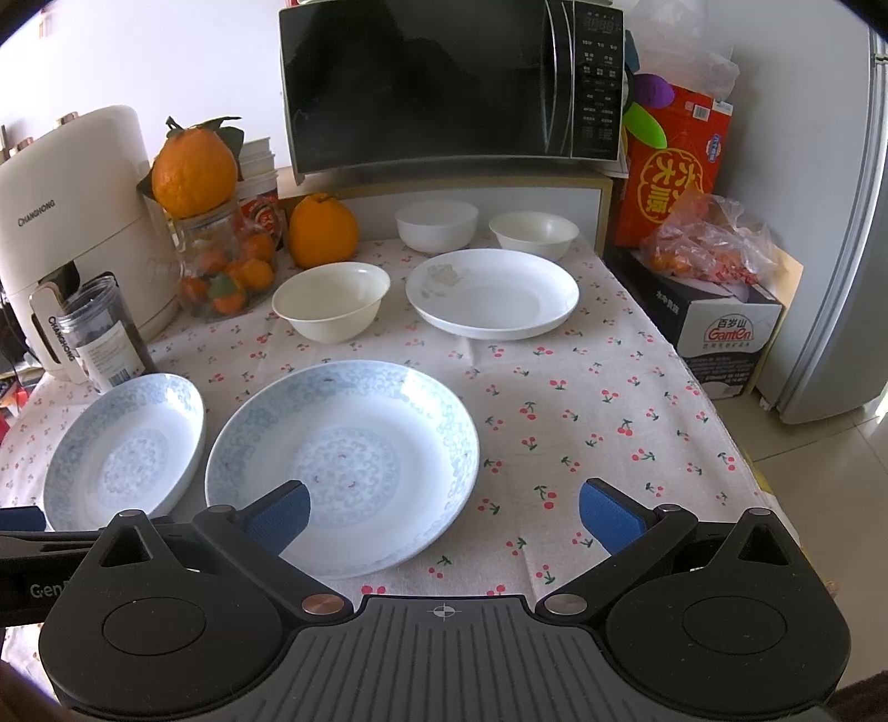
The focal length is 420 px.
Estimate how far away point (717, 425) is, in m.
0.297
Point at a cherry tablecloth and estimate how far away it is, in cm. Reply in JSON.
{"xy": [610, 400], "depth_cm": 32.8}
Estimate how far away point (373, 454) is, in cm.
28.4
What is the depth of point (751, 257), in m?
0.567
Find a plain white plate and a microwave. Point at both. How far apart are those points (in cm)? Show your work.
Plain white plate: pixel (492, 292), depth ≈ 45.9 cm
Microwave: pixel (444, 83), depth ≈ 43.4 cm
Offset in the image plane ≈ 28.9 cm
Depth offset = 45.9 - 43.4 = 2.5 cm
Total distance = √(offset in the image plane² + depth offset²) = √(28.9² + 2.5²) = 29.0 cm
